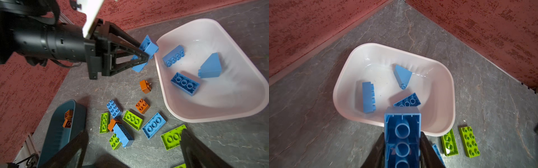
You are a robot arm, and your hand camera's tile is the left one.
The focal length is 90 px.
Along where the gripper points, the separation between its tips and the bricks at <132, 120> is 15.2 centimeters.
